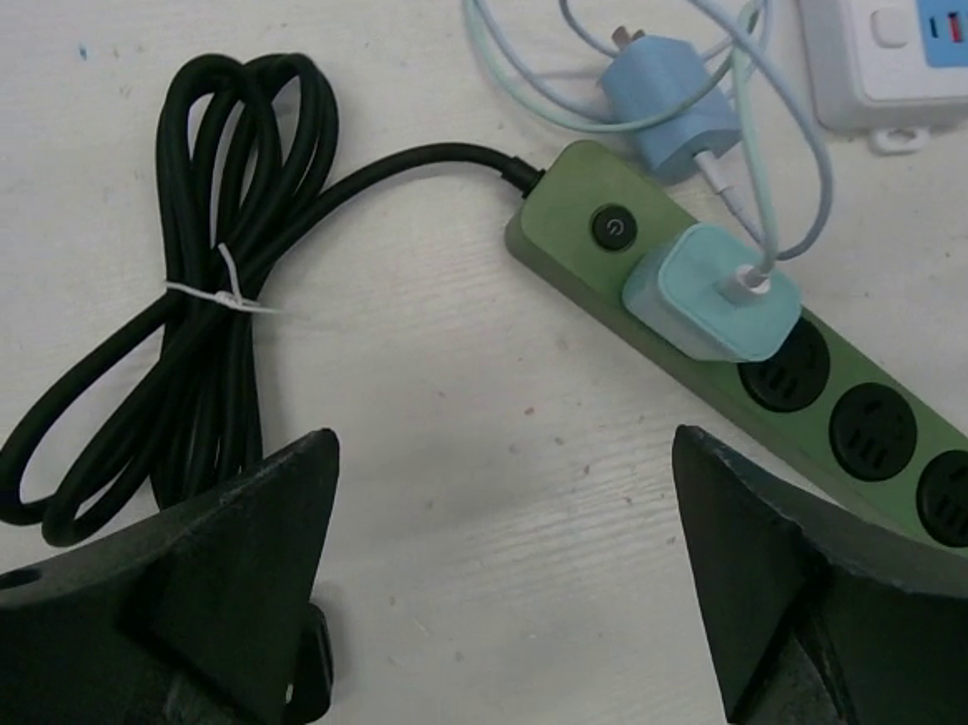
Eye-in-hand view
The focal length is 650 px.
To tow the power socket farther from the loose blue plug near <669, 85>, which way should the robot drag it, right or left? right
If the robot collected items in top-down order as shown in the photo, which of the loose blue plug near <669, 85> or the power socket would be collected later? the power socket
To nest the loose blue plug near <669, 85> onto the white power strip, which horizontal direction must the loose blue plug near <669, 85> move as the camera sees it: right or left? right
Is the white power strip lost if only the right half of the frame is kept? no
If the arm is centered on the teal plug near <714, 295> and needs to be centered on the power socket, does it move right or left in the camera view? right
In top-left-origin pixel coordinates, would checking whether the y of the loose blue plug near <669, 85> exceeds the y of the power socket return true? no
